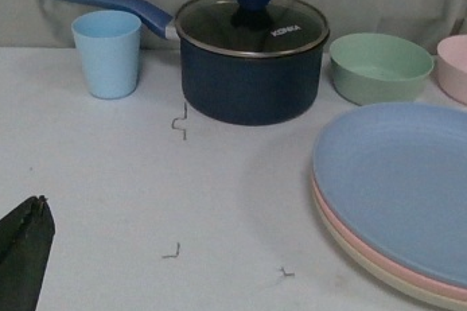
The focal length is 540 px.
gripper to the blue plate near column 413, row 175: go left or go right?

Right

Along the gripper's pointing direction, how far is the fingertip plane from the blue plate?

309 mm

